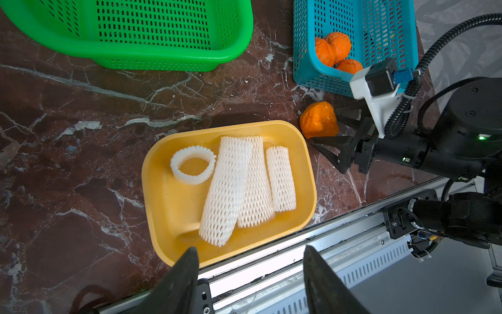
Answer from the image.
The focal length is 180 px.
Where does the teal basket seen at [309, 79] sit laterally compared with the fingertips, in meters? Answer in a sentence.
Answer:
Measured sideways from the fingers, the position of the teal basket seen at [309, 79] is 0.113 meters right.
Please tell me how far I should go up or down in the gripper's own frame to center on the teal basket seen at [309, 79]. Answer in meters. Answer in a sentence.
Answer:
For the arm to point straight at the teal basket seen at [309, 79], its up/down shift in the gripper's own frame is 0.060 meters up.
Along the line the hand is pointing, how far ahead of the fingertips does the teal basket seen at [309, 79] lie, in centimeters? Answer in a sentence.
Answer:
The teal basket seen at [309, 79] lies ahead of the gripper tips, along the gripper axis, by 29.7 centimeters.
